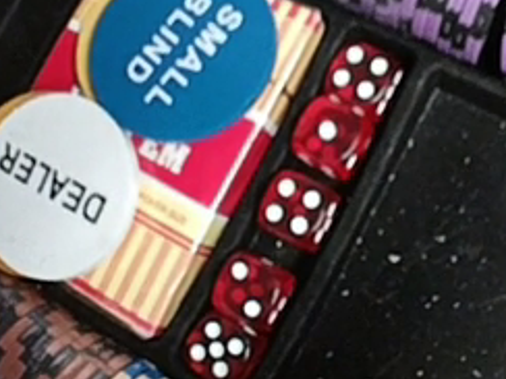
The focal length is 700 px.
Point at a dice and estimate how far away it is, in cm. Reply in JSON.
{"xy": [299, 208], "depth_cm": 16.7}
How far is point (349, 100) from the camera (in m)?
0.173
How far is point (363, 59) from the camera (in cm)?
17.4
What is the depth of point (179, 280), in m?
0.159
